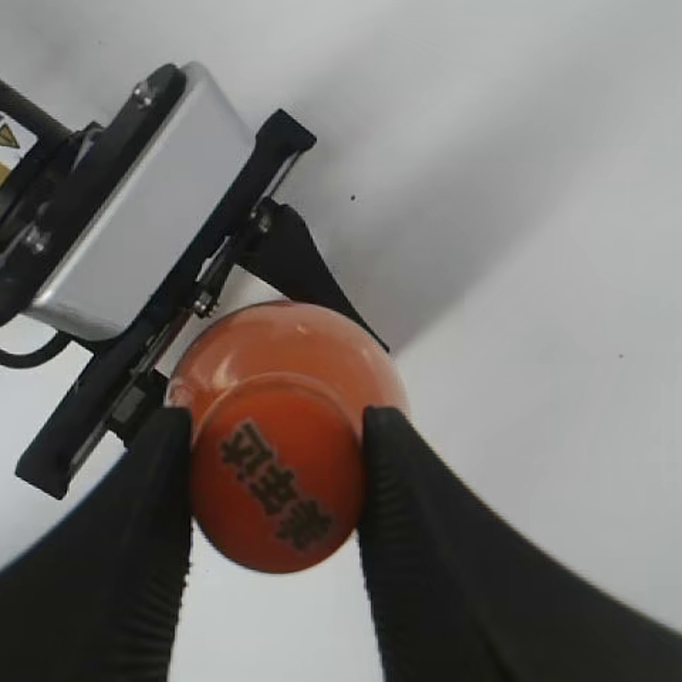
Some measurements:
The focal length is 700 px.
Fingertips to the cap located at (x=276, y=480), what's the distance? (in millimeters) 11 mm
